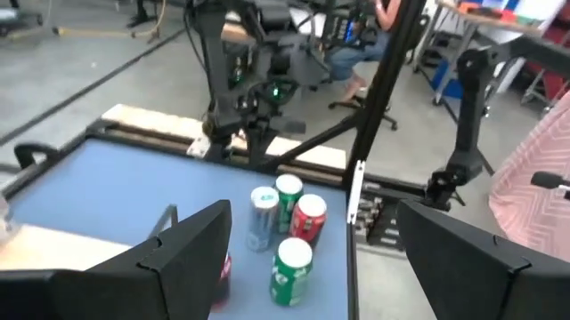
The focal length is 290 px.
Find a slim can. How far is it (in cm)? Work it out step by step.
Location: (264, 194)
Endpoints: (250, 217), (274, 220)
Apparent size = sqrt((274 - 250)^2 + (220 - 217)^2) = 24 px
Actual size ≈ 4.6 cm
Depth = focal length * actual size / apparent size = 290 * 4.6 / 24 = 55.6 cm
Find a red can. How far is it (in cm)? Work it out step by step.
Location: (309, 212)
Endpoints: (293, 213), (324, 224)
Apparent size = sqrt((324 - 293)^2 + (224 - 213)^2) = 33 px
Actual size ≈ 6.2 cm
Depth = focal length * actual size / apparent size = 290 * 6.2 / 33 = 54.5 cm
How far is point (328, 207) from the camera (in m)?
0.73
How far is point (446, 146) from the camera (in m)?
2.79
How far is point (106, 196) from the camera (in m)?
0.66
